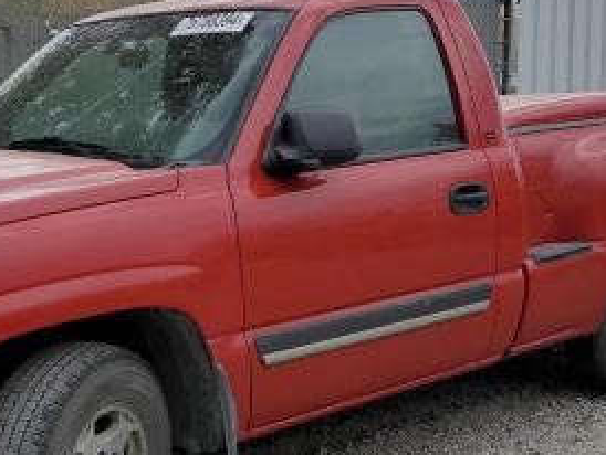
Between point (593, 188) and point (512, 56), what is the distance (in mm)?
6643

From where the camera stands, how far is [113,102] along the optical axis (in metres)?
4.13

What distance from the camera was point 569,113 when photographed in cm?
528

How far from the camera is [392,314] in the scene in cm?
420

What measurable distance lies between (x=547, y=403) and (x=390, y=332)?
1.54 meters

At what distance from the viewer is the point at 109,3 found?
9.89 metres

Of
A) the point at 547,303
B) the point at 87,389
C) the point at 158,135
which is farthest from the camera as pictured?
the point at 547,303

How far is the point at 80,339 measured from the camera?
11.4 feet

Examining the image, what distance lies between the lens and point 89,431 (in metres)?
3.33

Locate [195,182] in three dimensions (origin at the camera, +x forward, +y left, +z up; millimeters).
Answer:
(3630, 337, 142)

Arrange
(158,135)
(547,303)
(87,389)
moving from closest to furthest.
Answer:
1. (87,389)
2. (158,135)
3. (547,303)

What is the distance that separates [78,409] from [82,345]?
213mm

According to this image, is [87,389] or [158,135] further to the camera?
[158,135]

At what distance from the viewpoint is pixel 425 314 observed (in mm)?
4333

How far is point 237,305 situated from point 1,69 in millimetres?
9202

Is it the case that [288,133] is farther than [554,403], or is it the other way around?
[554,403]

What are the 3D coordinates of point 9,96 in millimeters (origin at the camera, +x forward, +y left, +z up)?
(4564, 1164, 523)

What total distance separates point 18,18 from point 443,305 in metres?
7.77

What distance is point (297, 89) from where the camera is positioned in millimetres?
4037

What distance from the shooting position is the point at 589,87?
13.4 metres

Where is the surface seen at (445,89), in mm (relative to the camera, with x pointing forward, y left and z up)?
(4608, -553, 537)

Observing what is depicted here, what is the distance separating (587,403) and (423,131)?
175 cm

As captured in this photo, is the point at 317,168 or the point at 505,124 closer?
the point at 317,168
